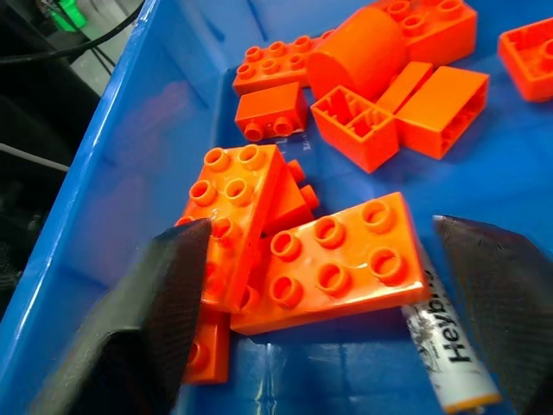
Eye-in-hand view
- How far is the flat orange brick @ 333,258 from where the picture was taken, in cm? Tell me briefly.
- Maybe 10.4 cm.
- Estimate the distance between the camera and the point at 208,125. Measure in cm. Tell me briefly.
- Somewhere near 19.0 cm.
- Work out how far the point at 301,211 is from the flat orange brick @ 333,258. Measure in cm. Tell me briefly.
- I'd say 2.8 cm.
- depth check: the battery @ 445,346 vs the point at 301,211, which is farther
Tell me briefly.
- It's the point at 301,211.
